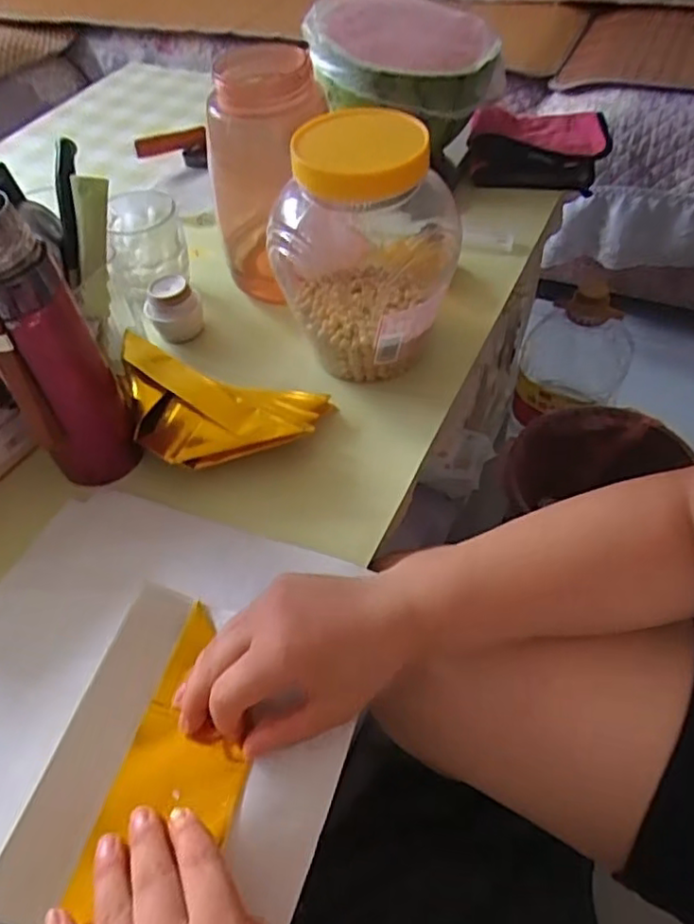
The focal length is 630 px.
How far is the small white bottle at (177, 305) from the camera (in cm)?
59.3
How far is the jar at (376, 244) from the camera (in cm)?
50.7
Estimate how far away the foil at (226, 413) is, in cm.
49.6
